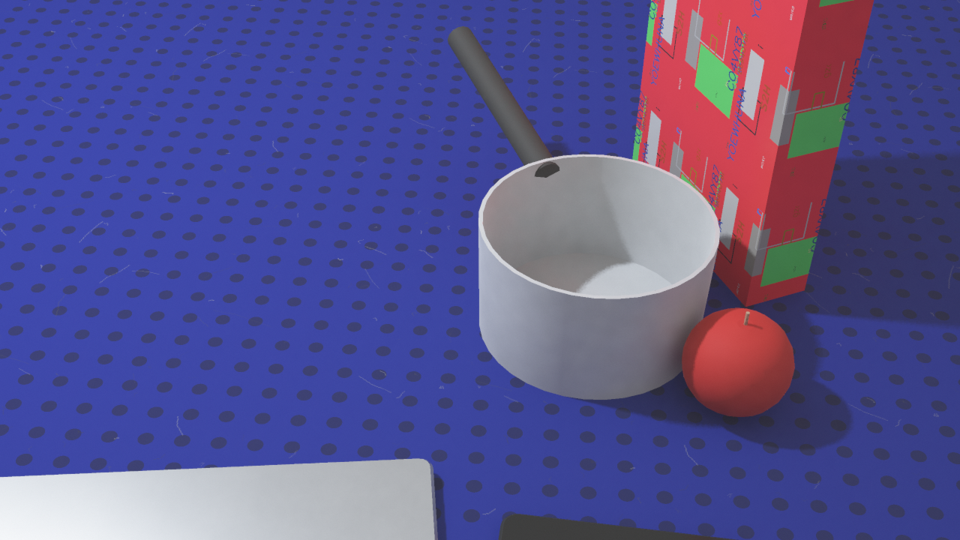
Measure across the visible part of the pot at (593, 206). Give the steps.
Physical size ~ 16.3 cm
Opposite edges: (479, 219), (701, 194)
Size in the image = sqrt((701 - 479)**2 + (219 - 194)**2) = 223 px
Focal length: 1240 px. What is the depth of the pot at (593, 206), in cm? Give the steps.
Distance = focal length * physical size / size in the image = 1240 * 16.3 / 223 = 90.6 cm
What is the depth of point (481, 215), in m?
0.881
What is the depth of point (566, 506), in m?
0.799
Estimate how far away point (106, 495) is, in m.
0.783
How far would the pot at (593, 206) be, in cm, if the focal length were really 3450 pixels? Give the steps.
Distance = focal length * physical size / size in the image = 3450 * 16.3 / 223 = 252.2 cm
